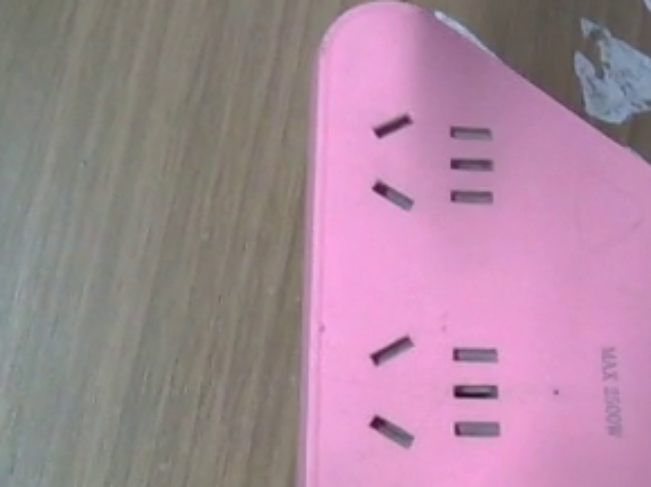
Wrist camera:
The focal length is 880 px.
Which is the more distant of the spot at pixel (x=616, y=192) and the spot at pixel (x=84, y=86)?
The spot at pixel (x=84, y=86)

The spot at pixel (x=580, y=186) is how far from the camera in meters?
0.158m

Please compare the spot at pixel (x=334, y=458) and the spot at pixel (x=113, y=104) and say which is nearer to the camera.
The spot at pixel (x=334, y=458)

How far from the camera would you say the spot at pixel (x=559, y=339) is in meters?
0.148m

